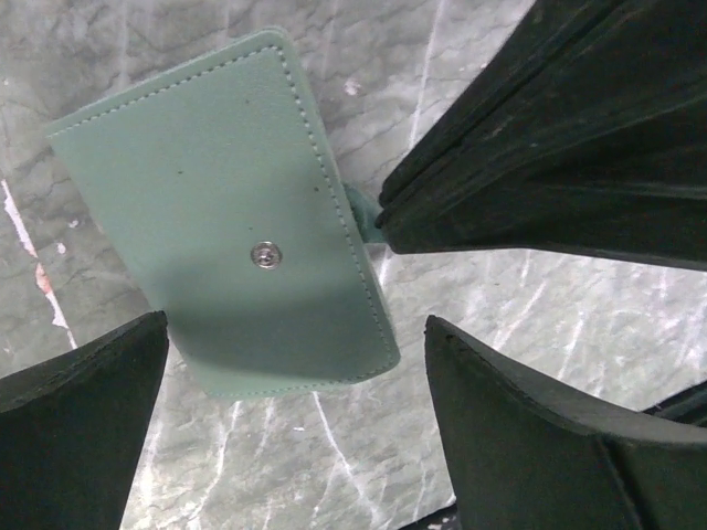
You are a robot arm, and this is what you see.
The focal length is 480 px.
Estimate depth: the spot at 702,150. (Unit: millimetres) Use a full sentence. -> From the viewpoint of this photo, the spot at 702,150 is 74 millimetres away.
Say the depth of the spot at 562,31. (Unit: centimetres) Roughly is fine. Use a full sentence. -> The distance between the lens and the spot at 562,31 is 7 centimetres.
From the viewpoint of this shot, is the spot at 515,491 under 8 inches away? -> Yes.
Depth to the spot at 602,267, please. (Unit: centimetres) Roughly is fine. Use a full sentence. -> The distance from the camera to the spot at 602,267 is 25 centimetres.
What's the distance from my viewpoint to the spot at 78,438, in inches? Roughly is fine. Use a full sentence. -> From the lens, the spot at 78,438 is about 4 inches away.
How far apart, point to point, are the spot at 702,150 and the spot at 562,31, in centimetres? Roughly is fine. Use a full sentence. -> The distance from the spot at 702,150 to the spot at 562,31 is 3 centimetres.
